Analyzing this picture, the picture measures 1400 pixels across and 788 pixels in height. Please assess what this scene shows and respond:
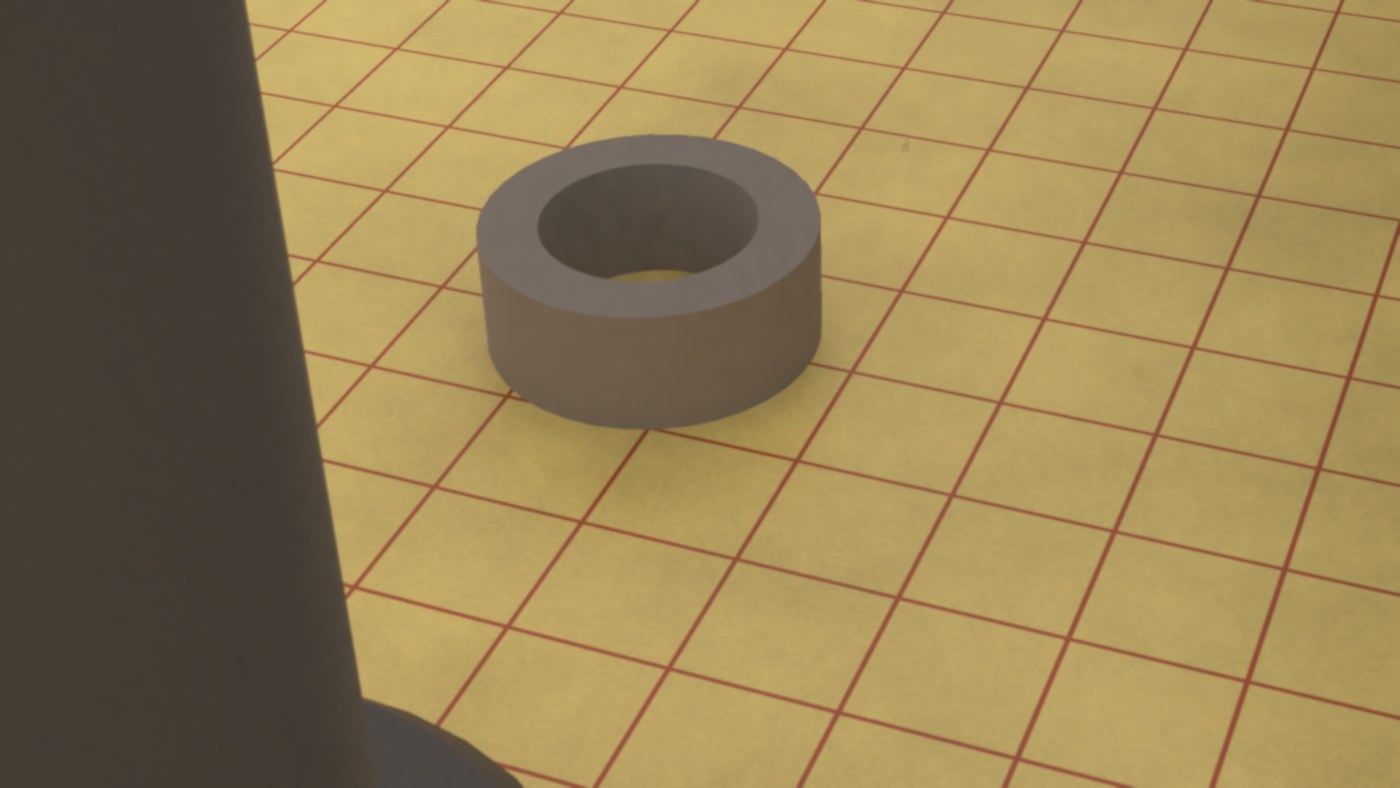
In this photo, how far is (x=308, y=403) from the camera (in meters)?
0.17

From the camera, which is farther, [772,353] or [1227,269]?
[1227,269]

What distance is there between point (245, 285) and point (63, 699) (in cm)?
3.1

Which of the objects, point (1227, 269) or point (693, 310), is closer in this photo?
point (693, 310)

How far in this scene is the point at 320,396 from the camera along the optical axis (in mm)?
341

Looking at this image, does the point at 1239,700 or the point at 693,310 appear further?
the point at 693,310

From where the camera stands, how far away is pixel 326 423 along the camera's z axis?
336 millimetres

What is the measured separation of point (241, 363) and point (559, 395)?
173 millimetres

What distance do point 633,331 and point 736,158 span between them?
0.144 feet

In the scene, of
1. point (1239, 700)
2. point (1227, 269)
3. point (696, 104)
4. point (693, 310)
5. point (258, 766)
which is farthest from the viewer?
point (696, 104)

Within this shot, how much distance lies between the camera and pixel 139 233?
0.15m

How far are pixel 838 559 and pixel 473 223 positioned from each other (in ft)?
0.33

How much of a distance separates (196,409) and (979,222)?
23.0 centimetres

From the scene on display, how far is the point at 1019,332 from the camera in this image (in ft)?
1.14

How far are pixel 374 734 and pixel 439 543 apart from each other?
0.262 feet

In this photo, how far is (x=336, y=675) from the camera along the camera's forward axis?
186 mm

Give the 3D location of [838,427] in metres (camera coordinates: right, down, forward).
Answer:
(0.019, 0.005, 0.330)

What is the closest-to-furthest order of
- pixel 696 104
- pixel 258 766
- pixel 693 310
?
pixel 258 766 → pixel 693 310 → pixel 696 104

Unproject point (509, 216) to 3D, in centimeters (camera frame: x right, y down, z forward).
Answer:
(-2.8, -2.6, 34.3)

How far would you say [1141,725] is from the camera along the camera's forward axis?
0.921 feet

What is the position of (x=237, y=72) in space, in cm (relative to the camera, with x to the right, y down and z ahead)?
(-3.0, -2.1, 15.5)

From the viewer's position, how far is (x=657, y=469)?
1.064 ft

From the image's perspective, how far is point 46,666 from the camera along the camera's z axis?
15.8 centimetres
